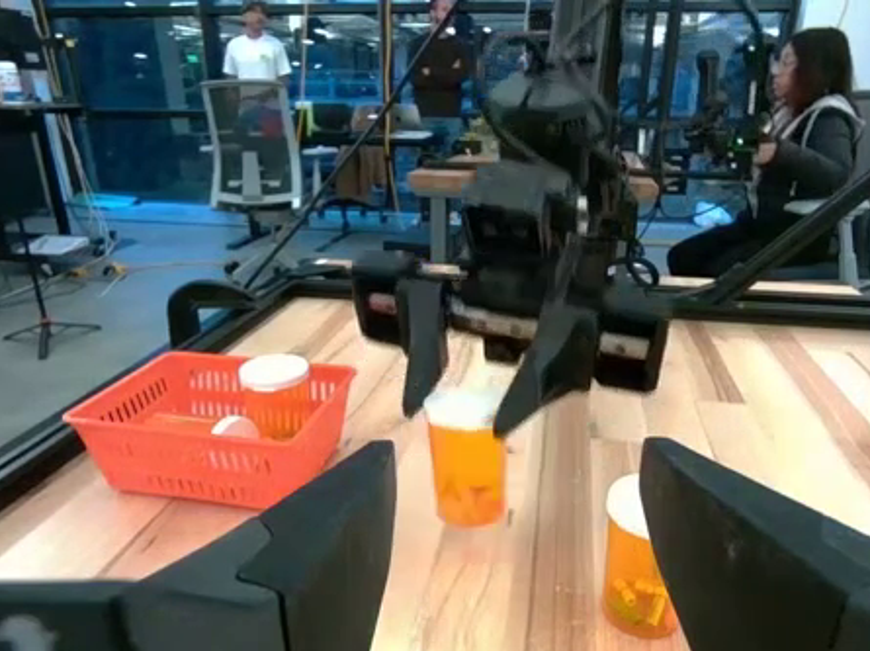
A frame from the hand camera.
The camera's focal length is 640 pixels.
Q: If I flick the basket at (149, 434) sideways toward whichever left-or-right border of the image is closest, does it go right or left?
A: left
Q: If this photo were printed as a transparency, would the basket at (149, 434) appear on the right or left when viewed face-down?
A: right
